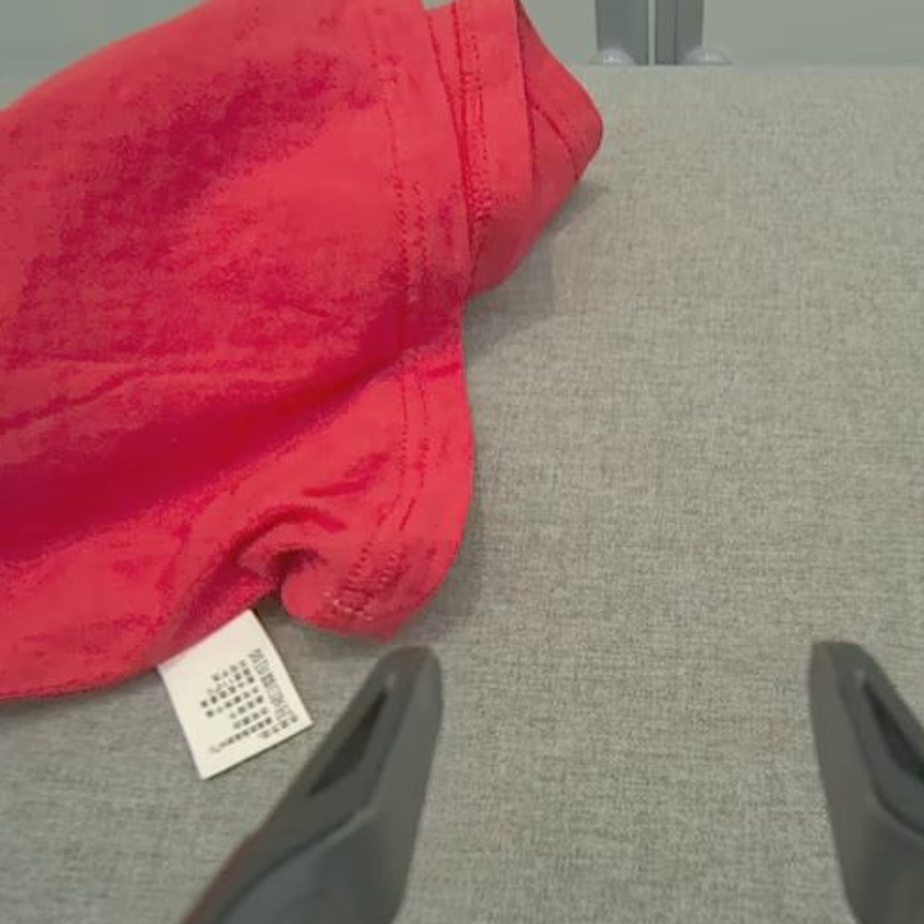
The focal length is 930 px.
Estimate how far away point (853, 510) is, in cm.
23.0
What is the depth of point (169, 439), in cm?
22.2
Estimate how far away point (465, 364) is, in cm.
26.3
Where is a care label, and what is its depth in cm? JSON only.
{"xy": [235, 694], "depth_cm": 20.8}
